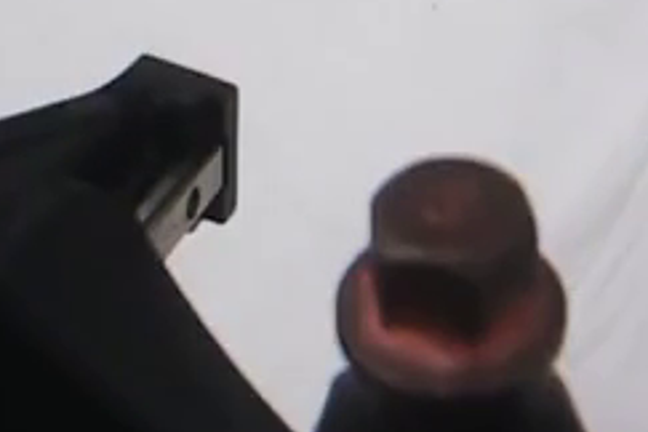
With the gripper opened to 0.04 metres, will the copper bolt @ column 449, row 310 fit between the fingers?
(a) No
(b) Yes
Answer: (b) Yes
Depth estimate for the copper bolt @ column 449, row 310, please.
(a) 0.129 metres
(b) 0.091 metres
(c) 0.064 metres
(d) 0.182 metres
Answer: (b) 0.091 metres
